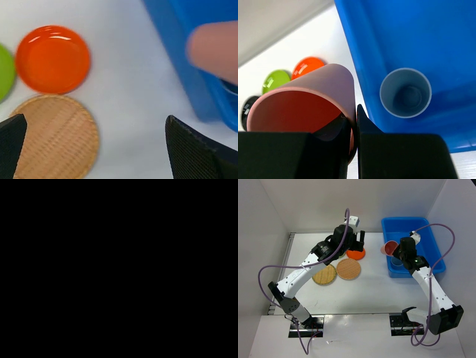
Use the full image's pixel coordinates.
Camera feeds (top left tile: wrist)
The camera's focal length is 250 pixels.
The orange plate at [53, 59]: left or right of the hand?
Left

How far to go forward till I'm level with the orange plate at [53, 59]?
29.4 centimeters

